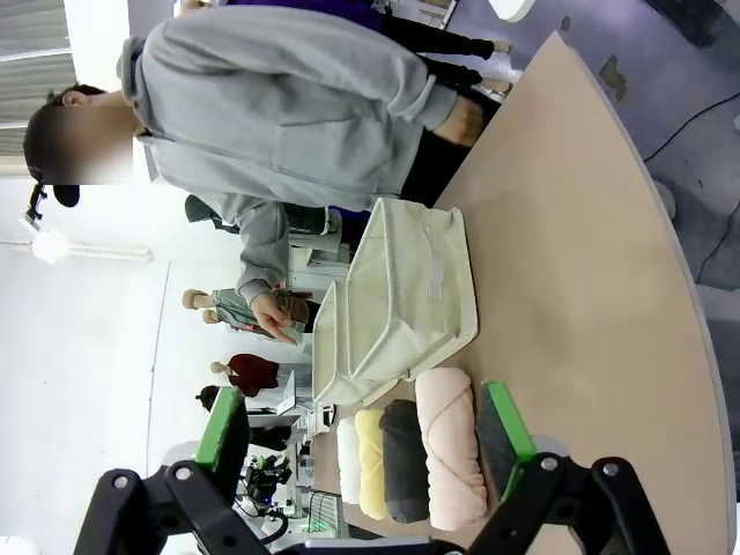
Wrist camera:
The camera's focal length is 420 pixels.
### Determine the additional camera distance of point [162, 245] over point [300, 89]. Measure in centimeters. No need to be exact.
398 centimeters.

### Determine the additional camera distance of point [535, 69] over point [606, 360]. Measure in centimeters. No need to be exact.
12 centimeters.

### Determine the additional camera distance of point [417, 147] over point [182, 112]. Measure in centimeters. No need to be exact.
14 centimeters.

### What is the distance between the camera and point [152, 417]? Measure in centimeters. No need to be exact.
395 centimeters.

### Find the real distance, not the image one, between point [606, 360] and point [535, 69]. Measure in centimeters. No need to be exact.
37 centimeters.

